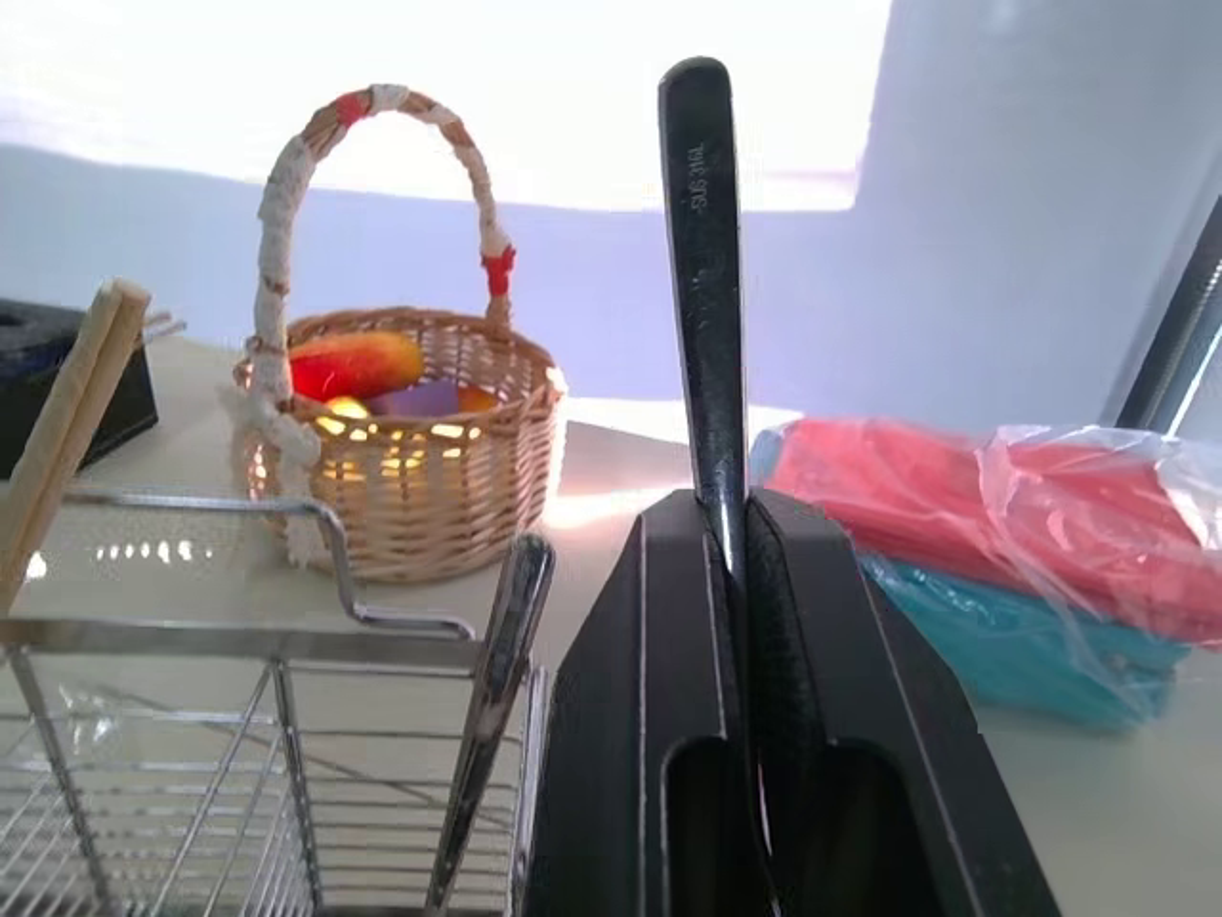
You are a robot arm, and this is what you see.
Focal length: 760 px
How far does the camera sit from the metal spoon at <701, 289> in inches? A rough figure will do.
4
